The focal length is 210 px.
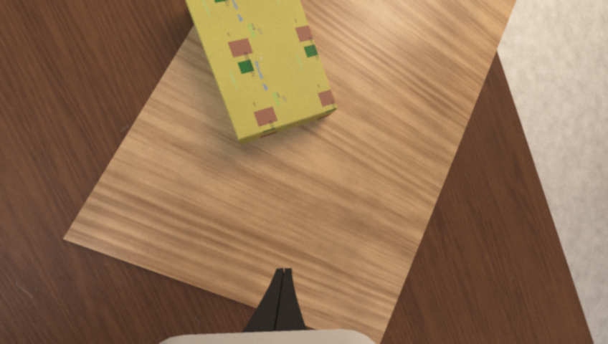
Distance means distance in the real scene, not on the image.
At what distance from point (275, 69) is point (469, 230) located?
0.247 meters

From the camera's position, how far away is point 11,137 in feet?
0.464

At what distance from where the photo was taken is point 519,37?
1.090 meters

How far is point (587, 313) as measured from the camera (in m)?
1.168

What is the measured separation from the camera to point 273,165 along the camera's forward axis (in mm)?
178

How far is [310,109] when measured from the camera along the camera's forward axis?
0.162m

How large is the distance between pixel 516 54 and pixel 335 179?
1497 mm

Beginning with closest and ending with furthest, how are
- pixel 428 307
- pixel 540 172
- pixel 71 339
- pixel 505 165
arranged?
pixel 71 339 → pixel 428 307 → pixel 505 165 → pixel 540 172

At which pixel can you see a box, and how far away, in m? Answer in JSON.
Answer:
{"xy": [263, 64], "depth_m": 0.155}

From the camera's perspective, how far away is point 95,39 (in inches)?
6.03

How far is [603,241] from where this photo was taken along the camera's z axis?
1.208 meters

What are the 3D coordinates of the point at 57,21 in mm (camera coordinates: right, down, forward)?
(-170, -103, 148)

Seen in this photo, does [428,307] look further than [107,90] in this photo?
Yes

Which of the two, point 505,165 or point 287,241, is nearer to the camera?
point 287,241

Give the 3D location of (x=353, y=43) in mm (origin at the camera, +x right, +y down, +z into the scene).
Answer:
(46, -118, 197)

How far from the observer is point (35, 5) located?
146mm

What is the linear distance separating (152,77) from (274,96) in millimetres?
94

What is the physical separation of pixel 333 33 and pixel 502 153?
0.738 ft
